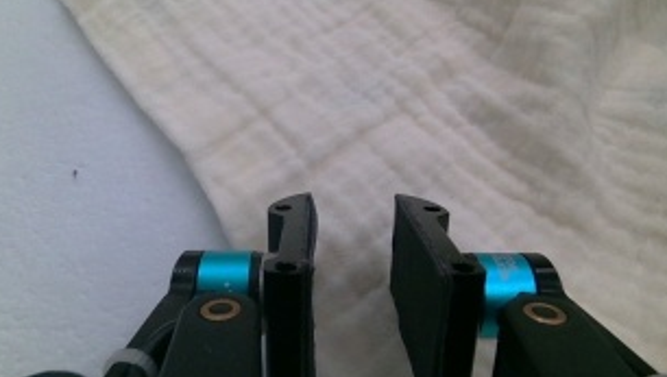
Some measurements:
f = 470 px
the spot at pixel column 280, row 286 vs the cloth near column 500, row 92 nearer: spot at pixel column 280, row 286
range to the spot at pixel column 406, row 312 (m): 0.092
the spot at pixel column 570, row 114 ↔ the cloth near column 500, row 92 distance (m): 0.021
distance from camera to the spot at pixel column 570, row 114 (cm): 14.1
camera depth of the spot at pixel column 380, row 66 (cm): 15.2
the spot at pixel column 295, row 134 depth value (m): 0.134
